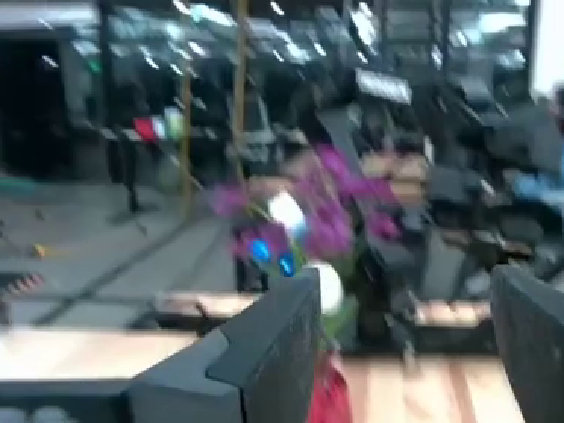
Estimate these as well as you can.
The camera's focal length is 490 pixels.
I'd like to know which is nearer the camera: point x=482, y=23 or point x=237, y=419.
point x=237, y=419
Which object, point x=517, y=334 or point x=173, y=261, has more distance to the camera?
point x=173, y=261
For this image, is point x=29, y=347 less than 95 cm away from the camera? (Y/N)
Y
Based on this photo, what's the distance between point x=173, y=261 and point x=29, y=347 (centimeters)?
298.5 cm
